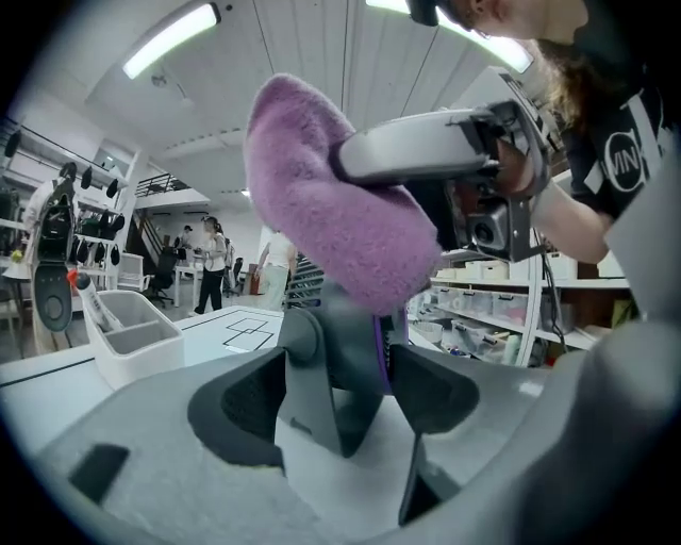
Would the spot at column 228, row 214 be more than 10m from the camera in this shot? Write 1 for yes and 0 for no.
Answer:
0
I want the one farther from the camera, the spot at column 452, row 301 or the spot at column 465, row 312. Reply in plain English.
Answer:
Seen from the camera, of the spot at column 452, row 301 and the spot at column 465, row 312 the further one is the spot at column 452, row 301.
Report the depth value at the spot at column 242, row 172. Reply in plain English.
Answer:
Along the camera's viewing axis, the spot at column 242, row 172 is 2.85m out.
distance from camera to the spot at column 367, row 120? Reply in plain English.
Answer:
The spot at column 367, row 120 lies at roughly 1.64m from the camera.
